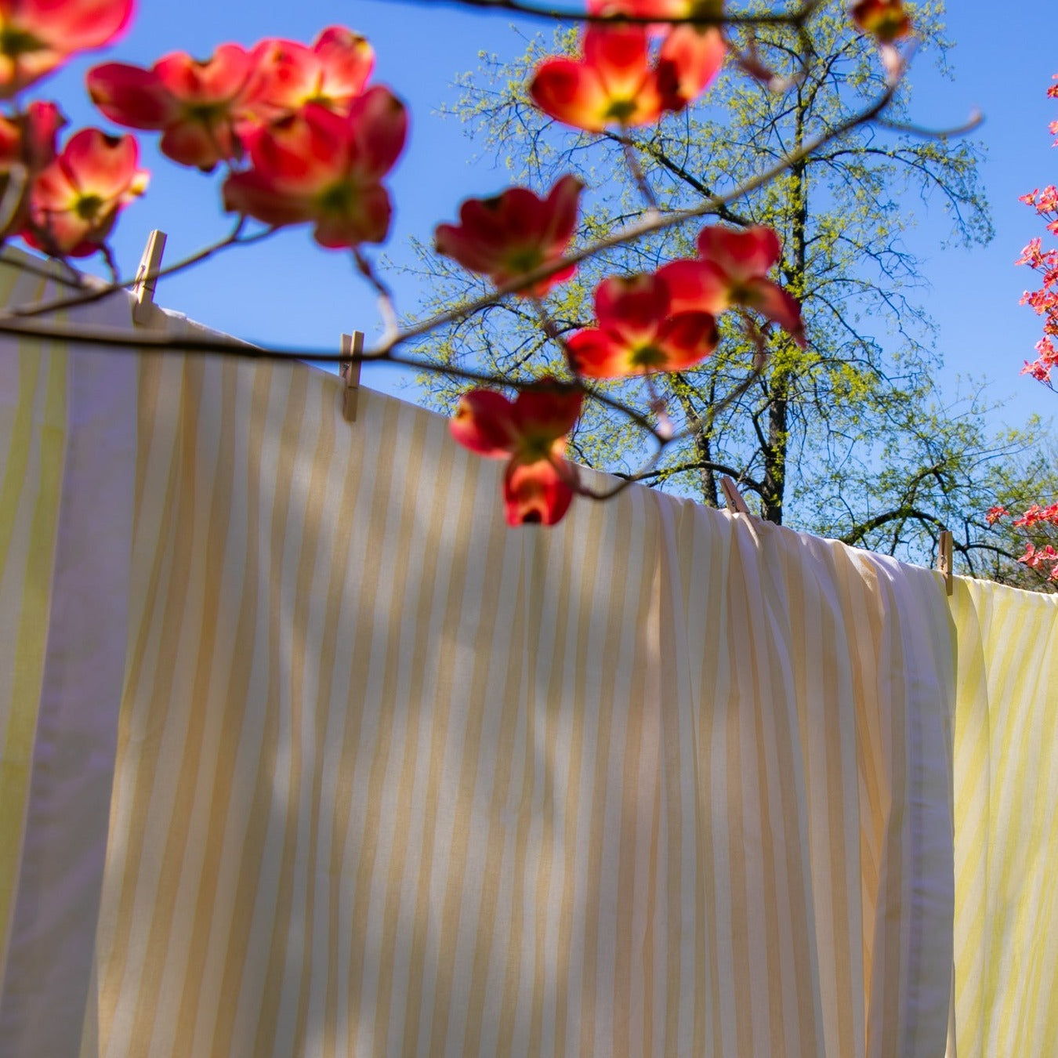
Compared with the orange striped fabric near (504, 758), is the surface at (157, 449) closer to the camera? True or false?
=> true
Depth of the red dogwood flower near (325, 171) from the viewer?
=> The camera is 0.65 metres from the red dogwood flower near (325, 171).
I'd like to know how much farther the surface at (659, 879) is than the surface at (70, 603) from where the camera is.
=> The surface at (659, 879) is farther by 0.56 metres.
In this picture, how far from the camera is the surface at (400, 863)?
=> Roughly 1.67 metres from the viewpoint.
Please compute the straight-line distance between the orange striped fabric near (504, 758) and the red dogwood flower near (325, 171).
=> It comes to 1.22 metres.
